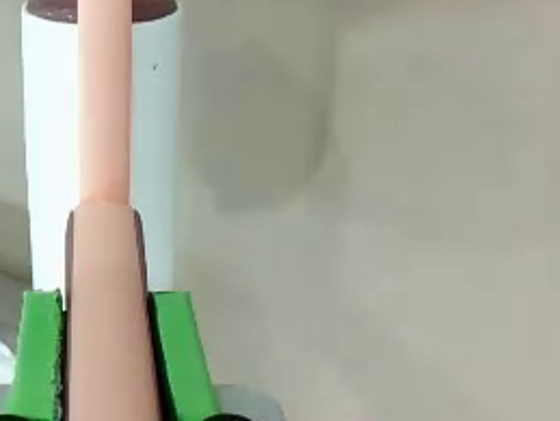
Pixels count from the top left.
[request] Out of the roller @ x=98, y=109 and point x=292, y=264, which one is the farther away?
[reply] point x=292, y=264
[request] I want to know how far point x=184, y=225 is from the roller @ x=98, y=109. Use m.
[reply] 0.130 metres
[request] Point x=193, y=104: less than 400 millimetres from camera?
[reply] yes
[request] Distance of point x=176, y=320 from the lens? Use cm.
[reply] 14.4 centimetres
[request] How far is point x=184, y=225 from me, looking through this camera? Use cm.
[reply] 30.2 centimetres
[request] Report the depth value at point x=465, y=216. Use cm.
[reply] 25.3 centimetres
